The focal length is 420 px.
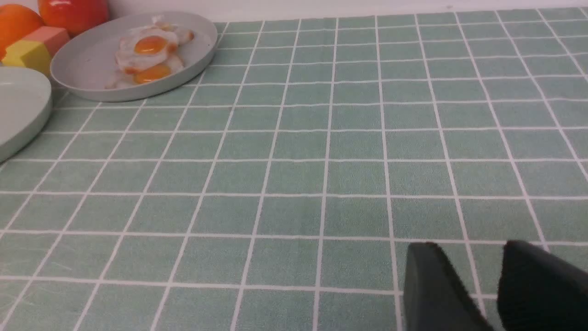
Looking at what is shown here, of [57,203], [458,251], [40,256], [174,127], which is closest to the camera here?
[458,251]

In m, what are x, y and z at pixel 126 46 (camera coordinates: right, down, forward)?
(-0.208, -0.149, 0.493)

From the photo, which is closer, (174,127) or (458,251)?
(458,251)

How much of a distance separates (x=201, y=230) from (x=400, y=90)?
0.235 metres

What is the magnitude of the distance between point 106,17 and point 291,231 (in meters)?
0.427

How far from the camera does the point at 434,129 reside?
1.190 ft

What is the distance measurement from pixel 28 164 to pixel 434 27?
17.89 inches

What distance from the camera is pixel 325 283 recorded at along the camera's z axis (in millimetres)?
262

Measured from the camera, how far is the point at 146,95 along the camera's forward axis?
1.422ft

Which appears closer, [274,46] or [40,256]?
[40,256]

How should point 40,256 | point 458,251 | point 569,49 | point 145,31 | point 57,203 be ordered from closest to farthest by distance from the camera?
point 458,251 < point 40,256 < point 57,203 < point 569,49 < point 145,31

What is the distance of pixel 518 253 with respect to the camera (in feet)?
0.328

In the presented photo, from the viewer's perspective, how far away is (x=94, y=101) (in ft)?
1.458

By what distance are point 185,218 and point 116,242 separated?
50mm

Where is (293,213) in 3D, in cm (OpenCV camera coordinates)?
(-0.7, 2.9, 30.7)

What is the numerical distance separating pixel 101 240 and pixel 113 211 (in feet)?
0.089

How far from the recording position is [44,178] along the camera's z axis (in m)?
0.359

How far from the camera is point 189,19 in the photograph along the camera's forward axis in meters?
0.540

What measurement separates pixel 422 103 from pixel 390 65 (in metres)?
0.076

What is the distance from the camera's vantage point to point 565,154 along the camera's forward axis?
0.327 meters

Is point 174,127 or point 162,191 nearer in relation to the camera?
point 162,191

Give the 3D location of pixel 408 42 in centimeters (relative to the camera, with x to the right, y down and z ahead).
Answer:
(12.1, -14.9, 47.9)

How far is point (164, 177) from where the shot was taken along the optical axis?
348mm
